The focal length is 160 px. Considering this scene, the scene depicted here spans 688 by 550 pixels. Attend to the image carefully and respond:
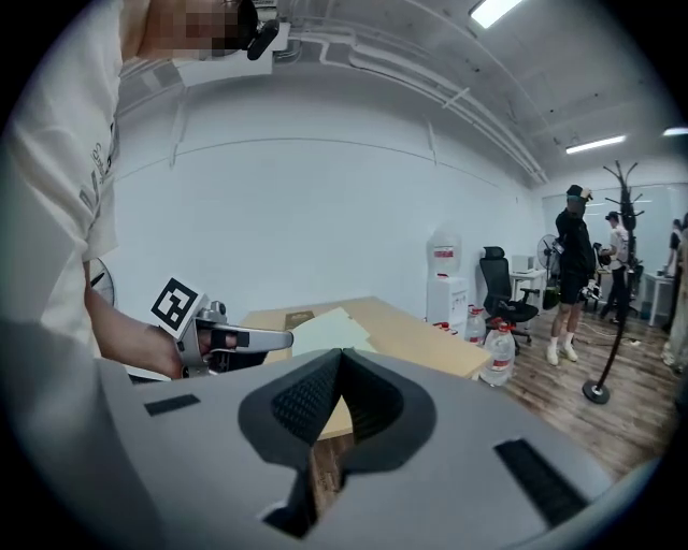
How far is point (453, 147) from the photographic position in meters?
1.582

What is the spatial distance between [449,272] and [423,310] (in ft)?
1.542

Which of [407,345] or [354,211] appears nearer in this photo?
[407,345]

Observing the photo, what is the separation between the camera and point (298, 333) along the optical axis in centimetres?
63.5

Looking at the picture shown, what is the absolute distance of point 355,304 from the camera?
3.796 feet

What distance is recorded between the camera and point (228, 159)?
969 millimetres

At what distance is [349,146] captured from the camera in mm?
1230

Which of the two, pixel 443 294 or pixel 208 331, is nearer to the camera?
pixel 208 331

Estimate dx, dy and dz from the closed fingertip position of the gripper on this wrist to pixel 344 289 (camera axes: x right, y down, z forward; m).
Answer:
(0.001, 0.089, 1.188)

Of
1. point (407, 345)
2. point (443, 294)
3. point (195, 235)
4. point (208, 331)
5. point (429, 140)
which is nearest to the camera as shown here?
point (208, 331)

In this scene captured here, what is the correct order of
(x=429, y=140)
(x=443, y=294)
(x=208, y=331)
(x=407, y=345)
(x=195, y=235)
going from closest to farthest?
(x=208, y=331) → (x=407, y=345) → (x=195, y=235) → (x=443, y=294) → (x=429, y=140)

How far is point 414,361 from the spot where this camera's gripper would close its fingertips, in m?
0.501

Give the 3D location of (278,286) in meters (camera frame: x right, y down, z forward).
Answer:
(-0.494, 0.108, 1.157)

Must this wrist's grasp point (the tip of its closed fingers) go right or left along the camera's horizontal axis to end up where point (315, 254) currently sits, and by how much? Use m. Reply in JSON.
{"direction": "left", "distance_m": 0.219}

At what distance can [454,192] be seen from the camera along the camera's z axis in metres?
1.586

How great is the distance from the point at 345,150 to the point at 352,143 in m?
0.115

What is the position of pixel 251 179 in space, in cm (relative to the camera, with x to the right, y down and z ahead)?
(-71.8, -70.1, 104.1)

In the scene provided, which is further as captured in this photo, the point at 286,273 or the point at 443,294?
the point at 443,294

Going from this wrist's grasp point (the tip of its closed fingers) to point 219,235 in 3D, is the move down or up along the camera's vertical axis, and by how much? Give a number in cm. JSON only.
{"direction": "up", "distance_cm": 31.9}

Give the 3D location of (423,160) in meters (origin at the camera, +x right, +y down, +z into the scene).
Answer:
(0.833, -1.195, 1.447)

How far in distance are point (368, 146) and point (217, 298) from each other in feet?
5.926

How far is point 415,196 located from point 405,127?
0.855 m

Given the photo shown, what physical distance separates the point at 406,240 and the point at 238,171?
1.538 metres

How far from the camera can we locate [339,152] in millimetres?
1208

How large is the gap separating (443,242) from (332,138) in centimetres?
135.0

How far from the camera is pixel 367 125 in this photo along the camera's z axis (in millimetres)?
1258

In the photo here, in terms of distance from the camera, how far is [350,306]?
3.669ft
